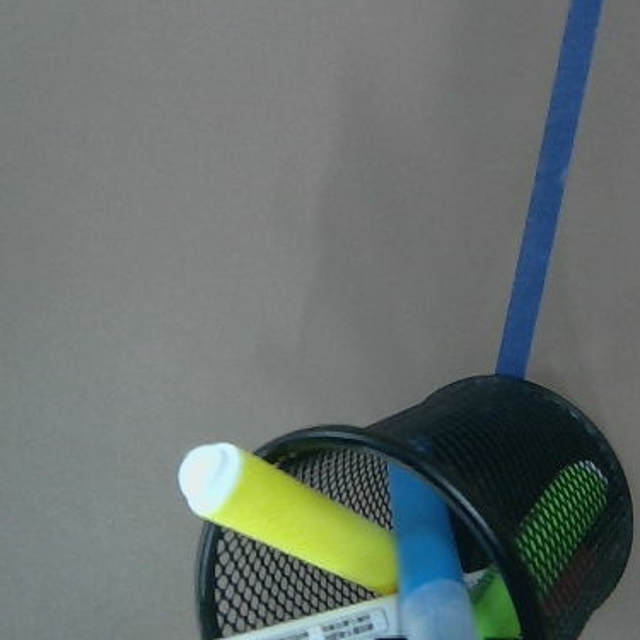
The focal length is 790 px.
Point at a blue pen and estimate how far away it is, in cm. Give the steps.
Position in the image: (436, 606)
Opposite edges: (400, 575), (458, 560)
Size in pixels = √((458 − 400)² + (575 − 560)²) = 60 px
True size ≈ 1.3 cm
Depth = focal length × true size ÷ size in pixels = 790 × 1.3 ÷ 60 = 17.1 cm
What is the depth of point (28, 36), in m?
0.358
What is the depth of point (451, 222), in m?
0.262
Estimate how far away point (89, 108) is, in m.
0.341
